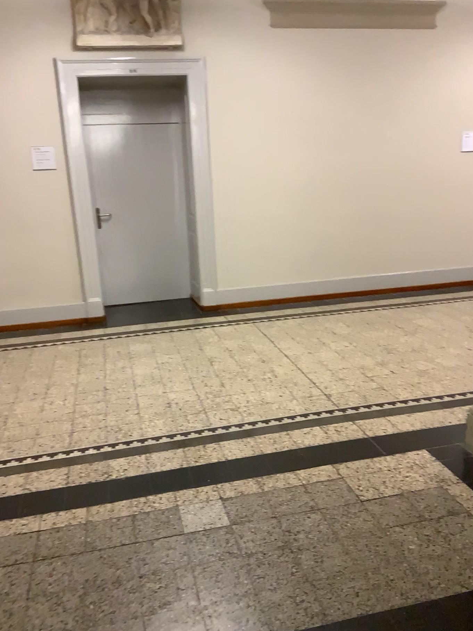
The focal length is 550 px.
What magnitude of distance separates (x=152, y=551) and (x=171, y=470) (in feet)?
2.05

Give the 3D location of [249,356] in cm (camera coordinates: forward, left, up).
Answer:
(447, -10, -33)

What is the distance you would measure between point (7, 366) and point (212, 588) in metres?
3.10

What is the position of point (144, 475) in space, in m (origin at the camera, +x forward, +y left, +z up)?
(2.81, 0.46, -0.81)

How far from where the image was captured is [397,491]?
2579 mm

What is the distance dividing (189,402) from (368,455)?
4.12 ft

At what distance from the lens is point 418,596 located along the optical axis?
6.43 ft

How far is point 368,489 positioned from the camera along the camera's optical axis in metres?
2.61

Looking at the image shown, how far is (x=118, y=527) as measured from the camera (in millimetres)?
2400

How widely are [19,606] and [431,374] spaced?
296 cm

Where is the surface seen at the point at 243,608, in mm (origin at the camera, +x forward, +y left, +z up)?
(1930, -26, -1013)

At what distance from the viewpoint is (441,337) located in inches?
186

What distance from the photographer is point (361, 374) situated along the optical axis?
4002mm

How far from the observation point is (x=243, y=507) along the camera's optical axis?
2510mm

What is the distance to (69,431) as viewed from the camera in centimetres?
332

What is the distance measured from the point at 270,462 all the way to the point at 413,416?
3.26 feet

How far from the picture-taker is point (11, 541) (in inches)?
92.0

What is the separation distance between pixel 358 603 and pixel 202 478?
103cm
